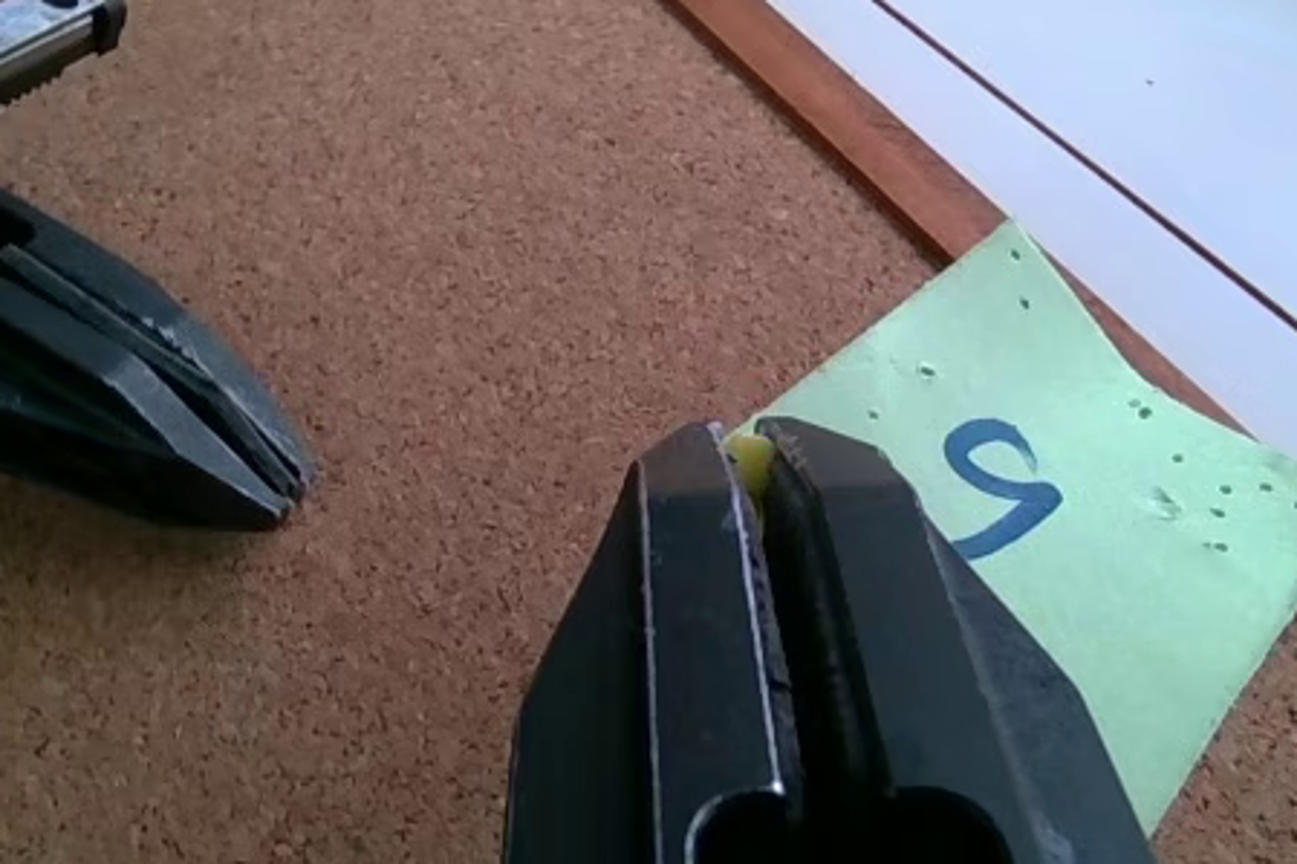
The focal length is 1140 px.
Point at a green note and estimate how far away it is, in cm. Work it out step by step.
Location: (1154, 544)
Endpoints: (925, 289), (1261, 660)
Span in pixels = √((1261 - 925)² + (660 - 289)²) = 501 px
Actual span ≈ 8.6 cm
Distance = focal length · actual span / span in pixels = 1140 · 8.6 / 501 = 19.6 cm
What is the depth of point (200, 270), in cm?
21.4
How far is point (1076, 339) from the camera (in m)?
0.212
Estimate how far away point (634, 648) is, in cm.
6.8
